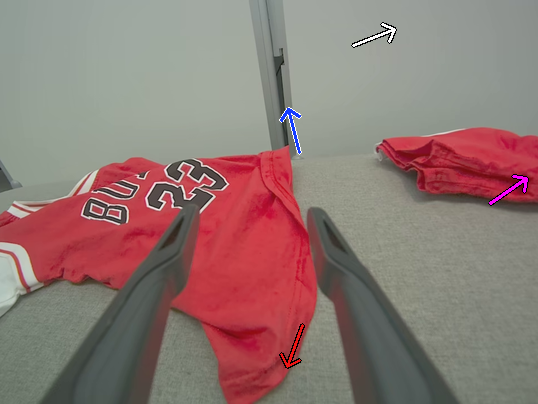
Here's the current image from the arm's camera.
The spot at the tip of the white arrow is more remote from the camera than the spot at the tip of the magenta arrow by twelve inches.
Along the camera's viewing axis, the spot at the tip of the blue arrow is twenty-six inches out.
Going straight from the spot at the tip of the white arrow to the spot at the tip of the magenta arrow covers seventeen inches.
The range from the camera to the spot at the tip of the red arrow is six inches.
